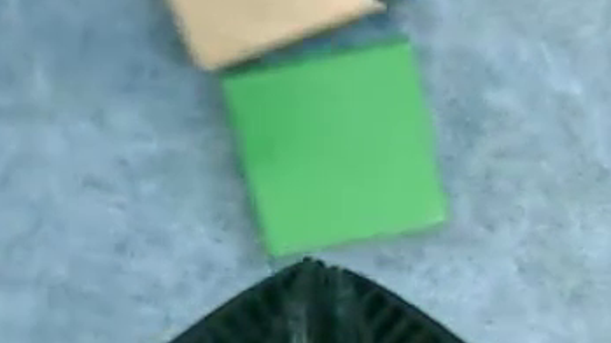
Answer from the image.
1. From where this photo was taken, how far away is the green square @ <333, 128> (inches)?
roughly 5.7 inches
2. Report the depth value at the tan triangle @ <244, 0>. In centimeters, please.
roughly 13.8 centimeters
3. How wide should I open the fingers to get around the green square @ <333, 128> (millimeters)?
roughly 35 millimeters
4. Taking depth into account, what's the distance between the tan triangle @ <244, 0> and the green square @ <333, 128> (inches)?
roughly 1.1 inches
